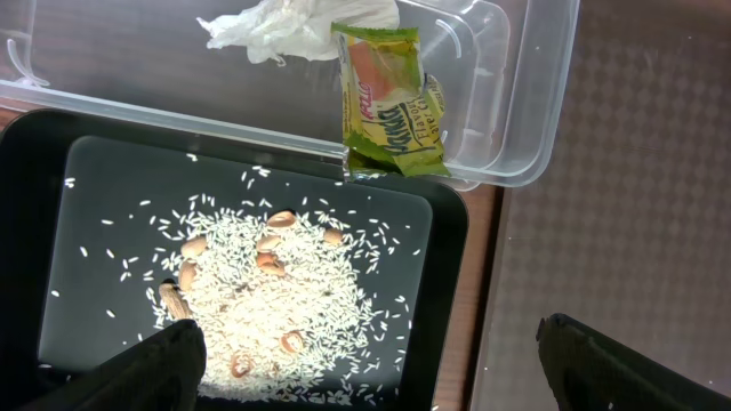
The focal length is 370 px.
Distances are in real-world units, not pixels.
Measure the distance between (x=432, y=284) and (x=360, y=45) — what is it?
17.1cm

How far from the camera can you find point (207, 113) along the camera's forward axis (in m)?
0.246

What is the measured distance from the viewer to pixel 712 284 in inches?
13.15

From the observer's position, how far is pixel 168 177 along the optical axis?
9.61 inches

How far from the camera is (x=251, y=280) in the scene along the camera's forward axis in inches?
10.09

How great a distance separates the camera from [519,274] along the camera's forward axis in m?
0.298

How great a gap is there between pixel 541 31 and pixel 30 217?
0.311 m

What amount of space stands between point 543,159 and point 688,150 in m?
0.237

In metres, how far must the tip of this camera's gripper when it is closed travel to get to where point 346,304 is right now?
0.182

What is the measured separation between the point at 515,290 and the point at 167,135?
11.01 inches

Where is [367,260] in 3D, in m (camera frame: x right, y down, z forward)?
(-0.001, 0.040, 0.273)

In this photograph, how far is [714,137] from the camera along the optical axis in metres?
0.323

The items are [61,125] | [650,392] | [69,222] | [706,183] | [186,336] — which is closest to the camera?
[650,392]

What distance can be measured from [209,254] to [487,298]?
0.695 feet

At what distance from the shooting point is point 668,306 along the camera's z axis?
1.073ft

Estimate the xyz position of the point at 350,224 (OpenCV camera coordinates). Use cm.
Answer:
(-1.3, 1.3, 26.9)

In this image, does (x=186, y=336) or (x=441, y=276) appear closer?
(x=186, y=336)

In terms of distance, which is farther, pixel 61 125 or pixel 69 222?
pixel 69 222

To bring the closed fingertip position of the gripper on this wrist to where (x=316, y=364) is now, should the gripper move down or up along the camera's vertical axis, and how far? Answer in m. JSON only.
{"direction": "down", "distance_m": 0.083}

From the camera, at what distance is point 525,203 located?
29.4cm

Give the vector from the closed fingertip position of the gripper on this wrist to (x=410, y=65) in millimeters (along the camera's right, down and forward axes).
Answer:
(24, -111, 109)

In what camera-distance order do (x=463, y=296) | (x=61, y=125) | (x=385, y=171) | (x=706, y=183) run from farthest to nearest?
(x=706, y=183)
(x=463, y=296)
(x=61, y=125)
(x=385, y=171)

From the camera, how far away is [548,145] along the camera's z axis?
0.181 metres

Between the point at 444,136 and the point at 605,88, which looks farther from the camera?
the point at 605,88

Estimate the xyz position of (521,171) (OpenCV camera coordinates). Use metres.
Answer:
(0.075, -0.017, 0.181)

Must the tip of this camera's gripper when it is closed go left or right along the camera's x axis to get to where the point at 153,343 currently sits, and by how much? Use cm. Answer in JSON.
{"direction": "left", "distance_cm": 4.4}

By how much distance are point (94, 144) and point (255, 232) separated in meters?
0.115
